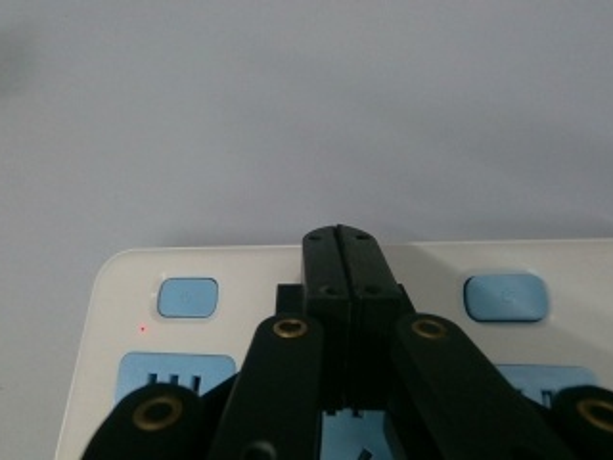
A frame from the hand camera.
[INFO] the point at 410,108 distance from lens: 6 inches
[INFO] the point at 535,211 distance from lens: 5 inches
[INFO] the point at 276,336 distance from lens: 3 inches
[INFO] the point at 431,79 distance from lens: 6 inches
